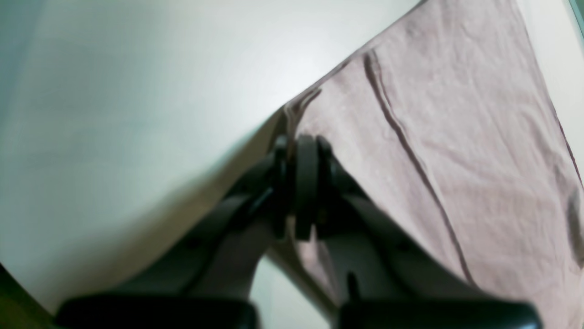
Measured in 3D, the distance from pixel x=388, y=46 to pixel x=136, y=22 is 17.9 centimeters.
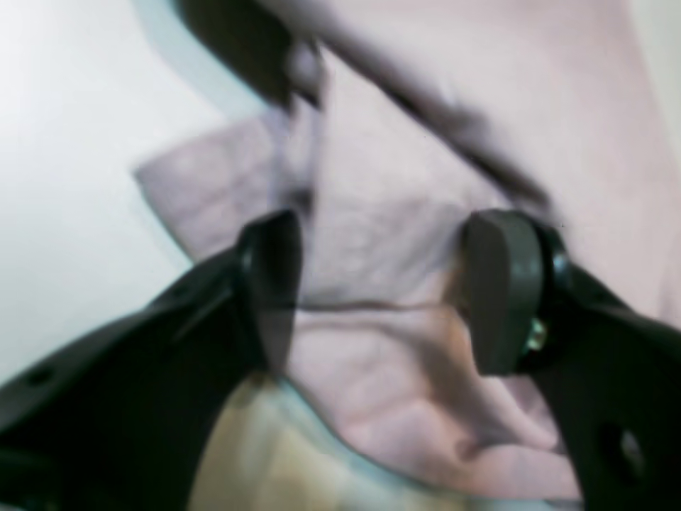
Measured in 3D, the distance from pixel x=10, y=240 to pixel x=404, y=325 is 11.2 centimeters.
